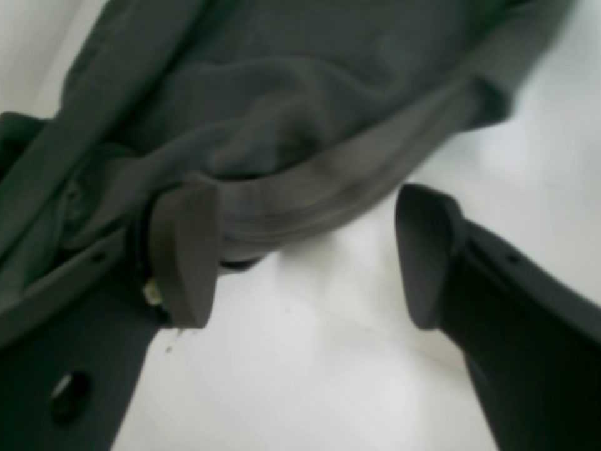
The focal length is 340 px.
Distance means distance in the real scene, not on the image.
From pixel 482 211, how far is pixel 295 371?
0.12m

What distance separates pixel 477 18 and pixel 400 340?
0.510 feet

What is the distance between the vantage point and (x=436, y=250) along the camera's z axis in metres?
0.08

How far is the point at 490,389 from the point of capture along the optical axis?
0.07 meters

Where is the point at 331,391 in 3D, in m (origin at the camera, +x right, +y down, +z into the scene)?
(0.015, 0.078, 0.162)

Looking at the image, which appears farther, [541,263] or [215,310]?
[215,310]

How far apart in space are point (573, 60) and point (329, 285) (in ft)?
0.47

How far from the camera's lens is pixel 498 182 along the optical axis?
0.14 m

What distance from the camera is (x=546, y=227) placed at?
0.430 feet

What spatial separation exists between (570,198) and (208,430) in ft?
0.69

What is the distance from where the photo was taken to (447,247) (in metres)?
0.08

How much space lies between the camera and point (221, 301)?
0.21 metres

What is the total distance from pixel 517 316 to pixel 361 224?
111 mm

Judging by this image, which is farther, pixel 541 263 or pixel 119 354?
pixel 541 263

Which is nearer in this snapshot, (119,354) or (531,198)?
(119,354)

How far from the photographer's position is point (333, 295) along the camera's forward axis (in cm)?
17.3

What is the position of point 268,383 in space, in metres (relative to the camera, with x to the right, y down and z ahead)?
(-0.017, 0.083, 0.181)

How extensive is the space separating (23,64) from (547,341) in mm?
804

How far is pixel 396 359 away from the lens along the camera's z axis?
0.15 m

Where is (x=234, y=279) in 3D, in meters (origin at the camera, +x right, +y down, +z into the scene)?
(-0.040, 0.033, 0.211)

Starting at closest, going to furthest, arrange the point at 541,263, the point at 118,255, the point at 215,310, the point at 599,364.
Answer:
the point at 599,364 < the point at 118,255 < the point at 541,263 < the point at 215,310

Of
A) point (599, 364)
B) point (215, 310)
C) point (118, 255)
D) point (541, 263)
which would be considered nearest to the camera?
point (599, 364)

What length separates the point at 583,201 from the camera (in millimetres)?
127
